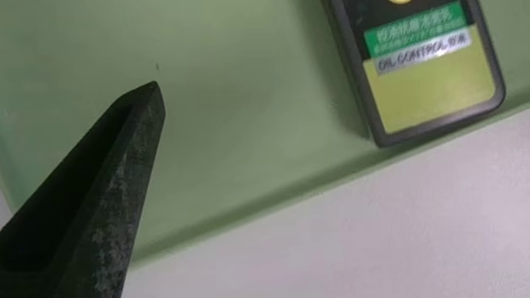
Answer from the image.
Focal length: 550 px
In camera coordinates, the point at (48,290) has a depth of 0.076 metres.
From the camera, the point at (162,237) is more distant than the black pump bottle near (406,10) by 0.058 metres.
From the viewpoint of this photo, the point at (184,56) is 0.274 metres away.
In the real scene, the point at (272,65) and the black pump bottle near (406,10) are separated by 0.073 metres, point to point.
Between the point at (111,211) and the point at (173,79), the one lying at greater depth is the point at (173,79).
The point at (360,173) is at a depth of 0.268 metres.
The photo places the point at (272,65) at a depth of 0.271 metres.
